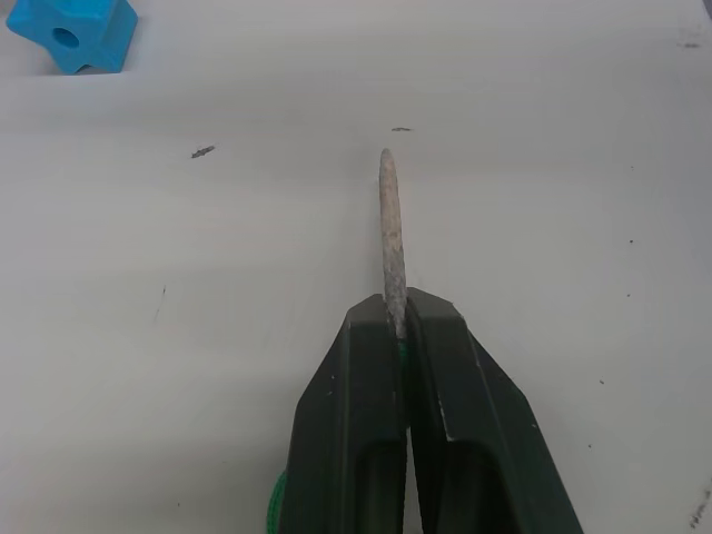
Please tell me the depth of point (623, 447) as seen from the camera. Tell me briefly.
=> In this image, the depth of point (623, 447) is roughly 9.2 cm.
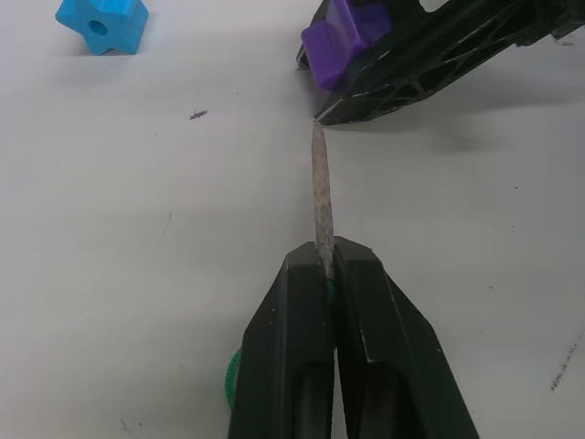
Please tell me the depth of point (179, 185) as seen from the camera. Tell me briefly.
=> In this image, the depth of point (179, 185) is roughly 13.6 cm.
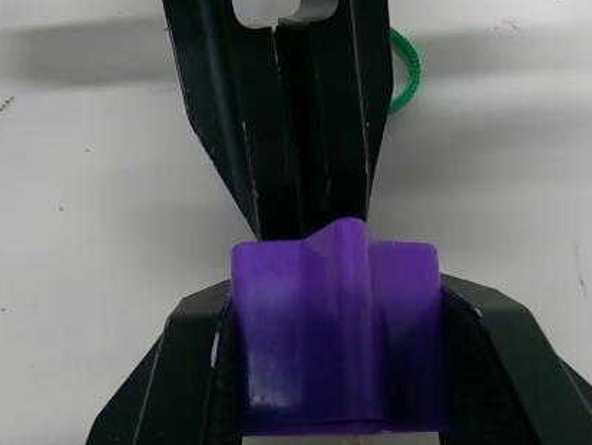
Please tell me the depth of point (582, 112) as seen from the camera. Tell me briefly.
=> In this image, the depth of point (582, 112) is roughly 13.7 cm.
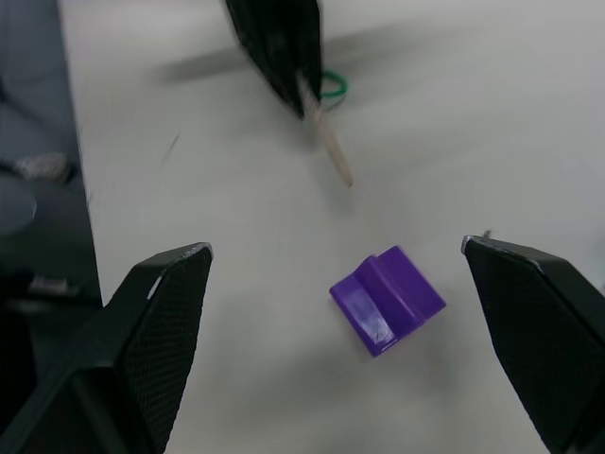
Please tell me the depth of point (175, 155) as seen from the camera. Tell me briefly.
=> In this image, the depth of point (175, 155) is roughly 18.2 cm.
